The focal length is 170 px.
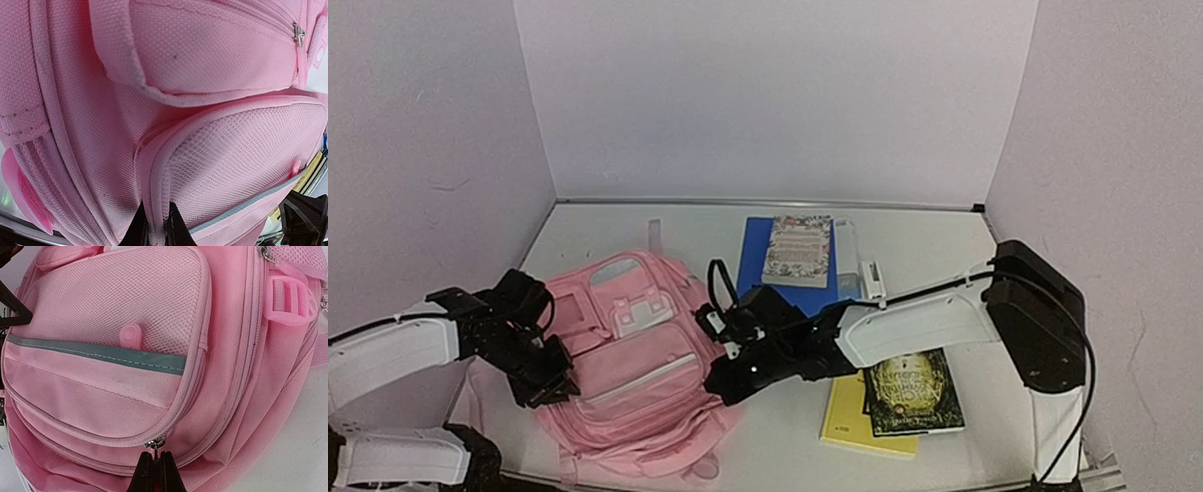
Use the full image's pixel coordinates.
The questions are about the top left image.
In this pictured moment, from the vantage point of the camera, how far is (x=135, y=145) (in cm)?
9.9

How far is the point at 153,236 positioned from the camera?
7.6 centimetres

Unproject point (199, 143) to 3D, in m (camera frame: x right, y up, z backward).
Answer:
(0.021, -0.013, -0.092)

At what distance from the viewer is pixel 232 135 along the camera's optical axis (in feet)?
0.328

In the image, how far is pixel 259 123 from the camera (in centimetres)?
10.7

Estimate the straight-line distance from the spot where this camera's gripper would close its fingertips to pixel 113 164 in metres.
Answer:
0.038

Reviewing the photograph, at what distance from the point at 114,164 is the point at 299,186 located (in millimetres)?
460

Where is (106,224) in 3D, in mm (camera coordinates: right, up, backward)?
(-36, -72, -101)

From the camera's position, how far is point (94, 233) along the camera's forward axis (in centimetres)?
9.9

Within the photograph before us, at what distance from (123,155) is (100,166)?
0.049ft

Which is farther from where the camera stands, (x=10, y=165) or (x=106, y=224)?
(x=106, y=224)

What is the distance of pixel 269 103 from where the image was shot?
106mm

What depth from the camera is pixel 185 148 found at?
0.088 metres

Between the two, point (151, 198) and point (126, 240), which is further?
point (151, 198)

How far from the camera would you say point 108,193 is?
3.90 inches

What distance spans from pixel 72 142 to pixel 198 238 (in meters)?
0.122

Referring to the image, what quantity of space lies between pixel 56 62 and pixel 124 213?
10.1cm

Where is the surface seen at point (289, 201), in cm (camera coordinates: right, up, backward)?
(18.3, -11.5, -18.0)

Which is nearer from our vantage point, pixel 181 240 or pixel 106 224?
pixel 181 240

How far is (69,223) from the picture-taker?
0.092 metres

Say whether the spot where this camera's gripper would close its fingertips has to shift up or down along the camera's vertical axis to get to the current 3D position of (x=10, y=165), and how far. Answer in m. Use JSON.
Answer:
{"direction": "up", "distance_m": 0.025}

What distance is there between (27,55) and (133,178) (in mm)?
93

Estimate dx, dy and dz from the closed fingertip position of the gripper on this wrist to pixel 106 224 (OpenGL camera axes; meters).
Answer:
(-0.037, -0.020, -0.008)

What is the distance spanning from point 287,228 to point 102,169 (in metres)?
0.280
